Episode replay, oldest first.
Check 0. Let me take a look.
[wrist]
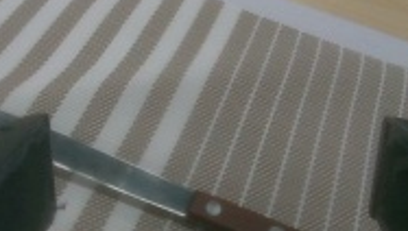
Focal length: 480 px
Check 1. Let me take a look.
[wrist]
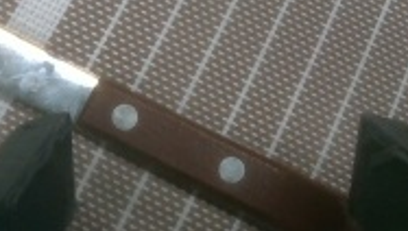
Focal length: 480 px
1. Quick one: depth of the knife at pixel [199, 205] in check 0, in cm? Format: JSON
{"estimate_cm": 20.3}
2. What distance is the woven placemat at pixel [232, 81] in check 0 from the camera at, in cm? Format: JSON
{"estimate_cm": 25.5}
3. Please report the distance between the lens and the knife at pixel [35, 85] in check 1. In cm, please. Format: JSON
{"estimate_cm": 11.5}
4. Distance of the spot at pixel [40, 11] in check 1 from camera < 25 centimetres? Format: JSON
{"estimate": true}
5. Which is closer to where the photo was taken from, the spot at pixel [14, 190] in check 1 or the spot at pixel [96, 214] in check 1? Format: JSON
{"estimate": "spot at pixel [14, 190] in check 1"}
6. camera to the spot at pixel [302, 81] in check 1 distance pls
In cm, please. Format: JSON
{"estimate_cm": 13.0}
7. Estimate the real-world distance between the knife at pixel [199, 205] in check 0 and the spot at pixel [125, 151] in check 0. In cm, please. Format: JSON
{"estimate_cm": 4.3}
